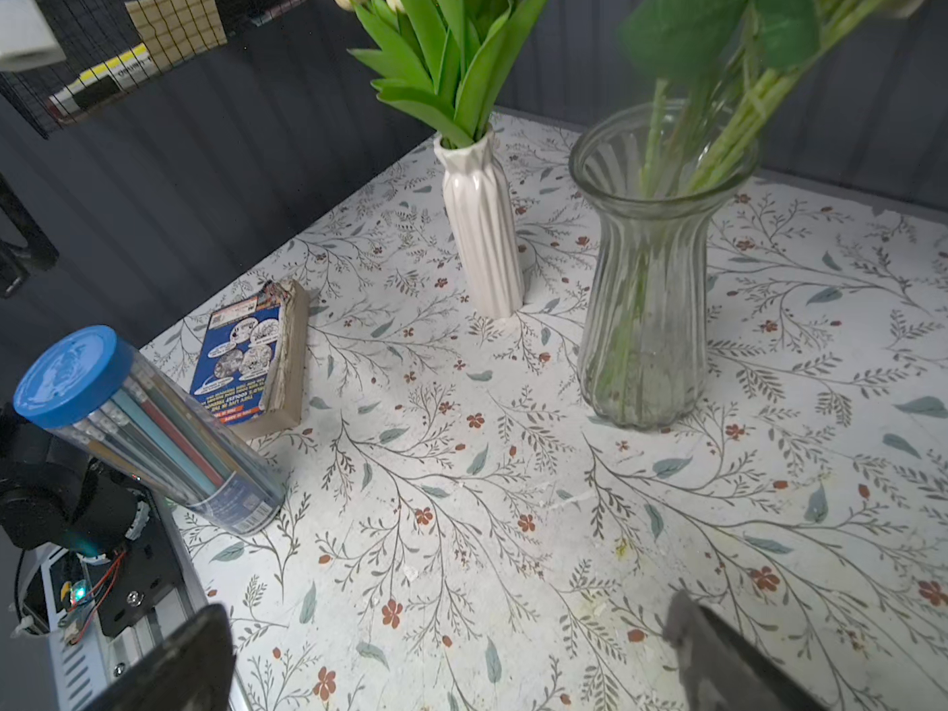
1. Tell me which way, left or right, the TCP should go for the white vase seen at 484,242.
right
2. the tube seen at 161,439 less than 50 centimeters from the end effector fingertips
Yes
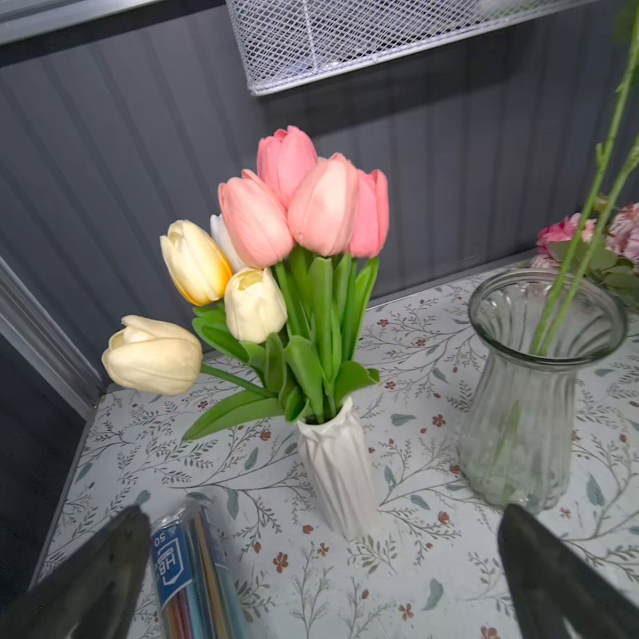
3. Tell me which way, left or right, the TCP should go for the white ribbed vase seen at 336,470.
right
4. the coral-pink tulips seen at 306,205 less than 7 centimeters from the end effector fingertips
No
